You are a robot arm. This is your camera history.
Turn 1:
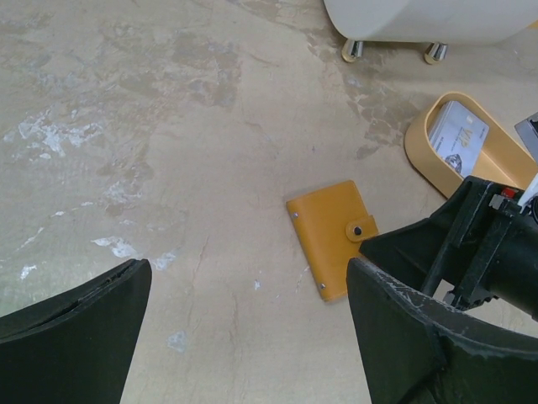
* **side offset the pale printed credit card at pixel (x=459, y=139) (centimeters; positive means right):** 22.8
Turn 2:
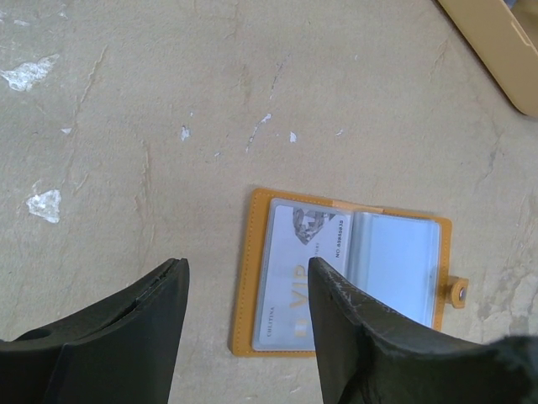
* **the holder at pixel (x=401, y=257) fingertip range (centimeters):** 14.7
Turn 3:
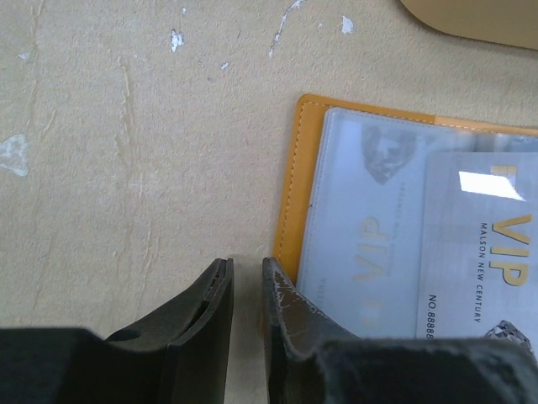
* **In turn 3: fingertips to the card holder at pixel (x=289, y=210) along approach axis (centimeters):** 2.0
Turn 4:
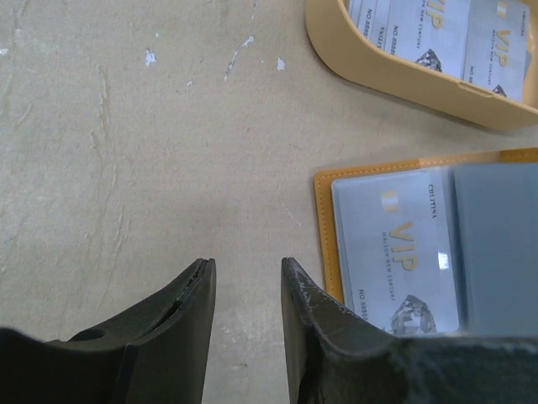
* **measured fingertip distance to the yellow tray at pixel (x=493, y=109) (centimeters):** 17.7
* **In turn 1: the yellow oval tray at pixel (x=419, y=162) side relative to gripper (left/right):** right
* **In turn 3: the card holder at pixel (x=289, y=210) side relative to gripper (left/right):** right
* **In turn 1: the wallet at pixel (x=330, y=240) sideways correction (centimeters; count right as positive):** 7.1
